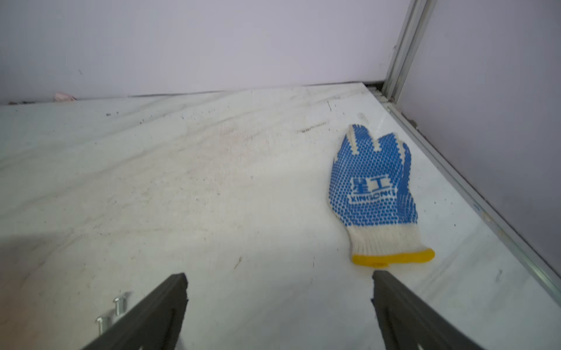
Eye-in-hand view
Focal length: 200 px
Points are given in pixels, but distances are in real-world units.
The spot at pixel (456, 81) and the spot at pixel (403, 152) sit about 15.8 centimeters from each other.
The actual distance between the spot at pixel (56, 240) and the spot at pixel (244, 113) is close to 29.7 centimeters.
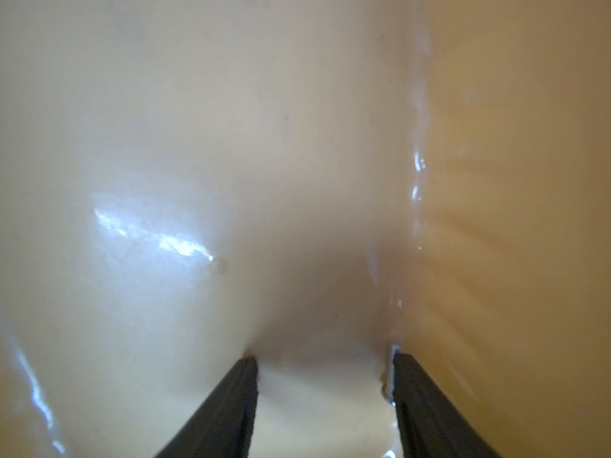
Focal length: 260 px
The spot at pixel (230, 128) and the spot at pixel (409, 16) sit about 5.7 centimeters from each other.
The actual distance between the spot at pixel (155, 377) and the spot at pixel (192, 50) is close to 9.8 centimeters.
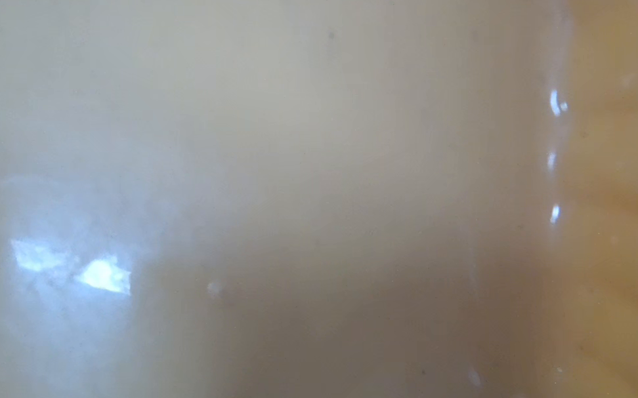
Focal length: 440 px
The spot at pixel (9, 298) and the spot at pixel (524, 149) sit about 9.8 centimeters from each other.
The actual distance between the spot at pixel (14, 82) and the spot at pixel (64, 284) is close to 3.2 centimeters.
